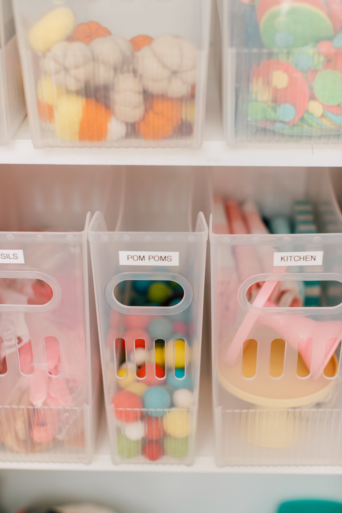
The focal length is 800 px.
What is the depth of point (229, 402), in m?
0.691
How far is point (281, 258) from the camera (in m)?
0.635
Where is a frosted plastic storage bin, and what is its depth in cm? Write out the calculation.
Location: (150, 324)
Endpoints: (150, 170), (150, 461)
Apparent size = 461 − 170 = 291 px
Physical size ≈ 25.0 cm
Depth = focal length × physical size / apparent size = 800 × 25.0 / 291 = 68.7 cm
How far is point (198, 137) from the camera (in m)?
0.604
